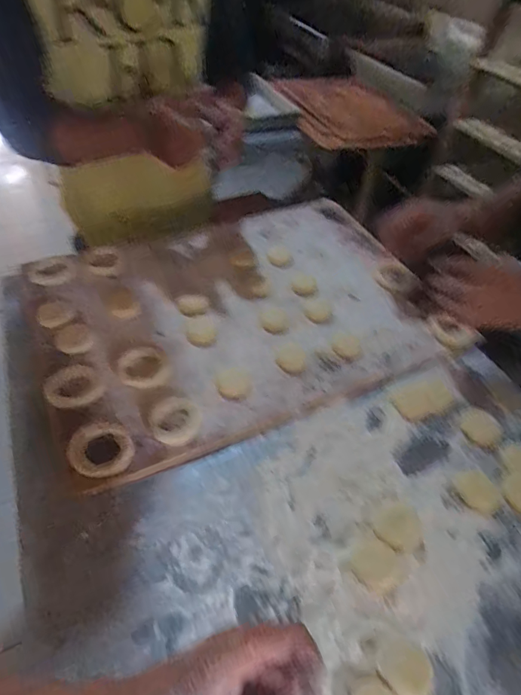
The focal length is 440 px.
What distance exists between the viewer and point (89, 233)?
0.99m

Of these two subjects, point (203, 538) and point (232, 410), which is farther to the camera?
point (232, 410)

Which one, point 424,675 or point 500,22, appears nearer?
point 424,675

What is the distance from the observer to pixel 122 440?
1.628 ft

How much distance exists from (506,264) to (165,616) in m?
0.55

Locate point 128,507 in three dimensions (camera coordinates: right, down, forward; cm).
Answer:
(-13.7, 16.6, 46.0)

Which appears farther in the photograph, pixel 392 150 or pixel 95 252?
pixel 392 150

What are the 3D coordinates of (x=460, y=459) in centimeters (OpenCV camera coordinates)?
(24.1, 13.4, 53.3)

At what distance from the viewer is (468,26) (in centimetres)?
207.4

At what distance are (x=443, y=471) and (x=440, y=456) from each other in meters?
0.02

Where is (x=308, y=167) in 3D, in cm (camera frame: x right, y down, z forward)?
(24.1, -90.1, 221.3)

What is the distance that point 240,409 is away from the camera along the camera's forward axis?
0.55 metres

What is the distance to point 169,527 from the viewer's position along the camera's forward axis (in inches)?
17.67

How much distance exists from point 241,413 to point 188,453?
83 millimetres

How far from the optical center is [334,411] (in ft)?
1.85

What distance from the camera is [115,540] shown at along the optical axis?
1.430ft

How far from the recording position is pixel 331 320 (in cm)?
68.0

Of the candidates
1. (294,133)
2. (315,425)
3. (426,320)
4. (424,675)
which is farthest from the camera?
(294,133)

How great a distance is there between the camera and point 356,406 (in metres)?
0.57

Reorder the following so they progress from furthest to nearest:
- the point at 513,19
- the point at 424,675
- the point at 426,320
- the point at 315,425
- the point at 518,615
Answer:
the point at 513,19 → the point at 426,320 → the point at 315,425 → the point at 518,615 → the point at 424,675

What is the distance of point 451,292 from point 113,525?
499 mm

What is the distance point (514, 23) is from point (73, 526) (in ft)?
6.90

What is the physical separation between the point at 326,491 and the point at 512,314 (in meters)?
0.35
